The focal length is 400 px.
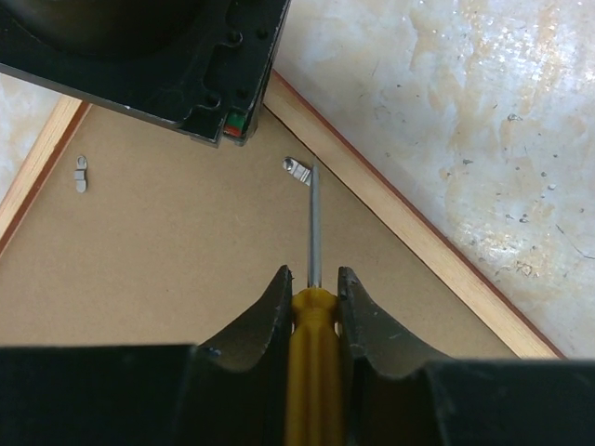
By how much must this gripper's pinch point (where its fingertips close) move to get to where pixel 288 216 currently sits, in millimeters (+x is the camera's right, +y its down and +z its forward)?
(-12, -23, 81)

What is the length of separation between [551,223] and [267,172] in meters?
0.15

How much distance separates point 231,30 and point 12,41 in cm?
5.8

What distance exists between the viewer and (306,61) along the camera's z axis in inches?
8.58

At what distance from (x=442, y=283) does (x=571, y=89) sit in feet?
0.37

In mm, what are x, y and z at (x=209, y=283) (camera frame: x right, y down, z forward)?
(-55, 38, 255)

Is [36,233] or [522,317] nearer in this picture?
[522,317]

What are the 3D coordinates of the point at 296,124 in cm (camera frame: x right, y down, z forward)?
(0.0, -5.2, 21.2)

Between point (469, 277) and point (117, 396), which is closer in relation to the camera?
point (117, 396)

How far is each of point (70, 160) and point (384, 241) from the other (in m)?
0.21

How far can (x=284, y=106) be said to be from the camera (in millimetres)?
211

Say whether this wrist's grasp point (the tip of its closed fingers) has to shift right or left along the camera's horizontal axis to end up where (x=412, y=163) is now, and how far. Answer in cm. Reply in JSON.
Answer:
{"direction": "right", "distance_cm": 5.4}

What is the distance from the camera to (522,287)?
20.6 centimetres

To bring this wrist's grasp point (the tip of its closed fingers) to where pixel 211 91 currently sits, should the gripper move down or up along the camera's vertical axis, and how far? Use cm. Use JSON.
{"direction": "up", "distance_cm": 5.8}

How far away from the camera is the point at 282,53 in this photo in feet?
0.73

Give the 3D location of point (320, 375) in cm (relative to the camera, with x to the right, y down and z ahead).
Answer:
(0.5, 3.5, 9.2)

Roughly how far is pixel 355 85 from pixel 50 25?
0.490 feet

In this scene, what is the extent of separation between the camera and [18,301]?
31.4 cm

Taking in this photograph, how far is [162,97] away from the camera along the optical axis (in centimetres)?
11.6

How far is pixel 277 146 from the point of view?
8.80 inches

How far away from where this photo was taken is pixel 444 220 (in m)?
0.21

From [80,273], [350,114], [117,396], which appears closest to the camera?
[117,396]

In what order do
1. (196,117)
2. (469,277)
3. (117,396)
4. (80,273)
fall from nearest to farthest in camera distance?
(117,396) → (196,117) → (469,277) → (80,273)

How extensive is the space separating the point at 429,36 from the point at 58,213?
0.26m

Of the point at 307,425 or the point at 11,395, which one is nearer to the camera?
the point at 11,395

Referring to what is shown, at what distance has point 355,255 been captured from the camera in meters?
0.22

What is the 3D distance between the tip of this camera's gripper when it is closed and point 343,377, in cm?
6.7
